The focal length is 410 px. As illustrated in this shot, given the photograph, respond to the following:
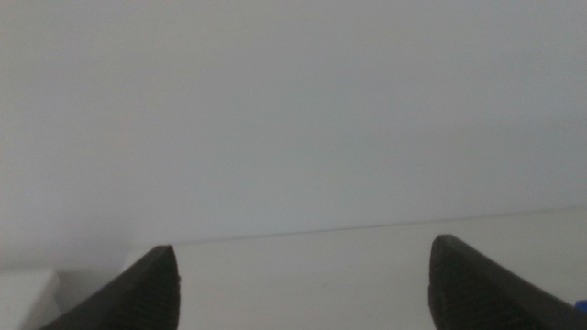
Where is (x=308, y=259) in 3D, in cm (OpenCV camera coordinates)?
(2.4, 14.3, 62.3)

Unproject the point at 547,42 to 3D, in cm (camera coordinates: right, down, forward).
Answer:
(35.2, -17.0, 57.8)

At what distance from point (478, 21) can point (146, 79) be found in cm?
44.3

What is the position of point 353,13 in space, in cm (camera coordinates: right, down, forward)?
(7.7, -19.4, 53.2)

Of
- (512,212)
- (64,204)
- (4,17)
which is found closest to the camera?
(4,17)

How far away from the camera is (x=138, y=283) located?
0.095 meters

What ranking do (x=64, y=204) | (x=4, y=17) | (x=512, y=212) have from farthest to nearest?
(x=512, y=212) → (x=64, y=204) → (x=4, y=17)

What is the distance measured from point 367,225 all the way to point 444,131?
19.0 cm

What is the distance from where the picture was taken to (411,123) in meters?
0.607

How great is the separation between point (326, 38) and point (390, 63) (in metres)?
0.095

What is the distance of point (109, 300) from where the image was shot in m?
0.088

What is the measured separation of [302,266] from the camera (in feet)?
2.008

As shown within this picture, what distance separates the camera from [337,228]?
2.224ft

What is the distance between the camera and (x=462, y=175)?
65.6cm

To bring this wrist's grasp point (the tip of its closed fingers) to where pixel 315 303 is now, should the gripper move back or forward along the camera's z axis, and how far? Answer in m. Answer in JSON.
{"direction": "forward", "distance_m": 0.429}

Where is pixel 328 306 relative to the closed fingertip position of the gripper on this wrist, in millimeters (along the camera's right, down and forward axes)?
(43, 154, 422)

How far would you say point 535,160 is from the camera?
66.1cm

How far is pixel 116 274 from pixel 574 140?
75.7cm

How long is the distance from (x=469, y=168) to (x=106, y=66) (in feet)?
1.777

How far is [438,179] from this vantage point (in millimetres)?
654

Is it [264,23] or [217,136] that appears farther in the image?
[217,136]

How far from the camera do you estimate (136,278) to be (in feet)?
0.316

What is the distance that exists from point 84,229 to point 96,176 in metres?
0.095

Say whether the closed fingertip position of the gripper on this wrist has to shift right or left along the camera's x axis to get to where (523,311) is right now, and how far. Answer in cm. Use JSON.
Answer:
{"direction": "right", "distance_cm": 3.9}

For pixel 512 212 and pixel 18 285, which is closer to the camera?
pixel 18 285

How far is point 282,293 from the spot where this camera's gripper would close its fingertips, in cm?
47.0

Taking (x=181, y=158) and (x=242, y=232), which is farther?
(x=242, y=232)
